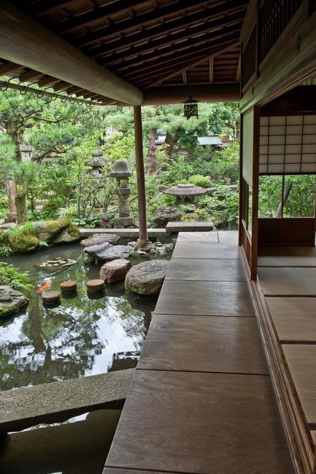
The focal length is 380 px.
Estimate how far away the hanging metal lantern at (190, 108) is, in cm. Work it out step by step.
Endpoints: (189, 98), (189, 119)
Real size: about 33.2 cm
Size in pixels = 119 - 98 = 21 px
Distance from the camera = focal length * real size / size in pixels = 380 * 33.2 / 21 = 600.8 cm
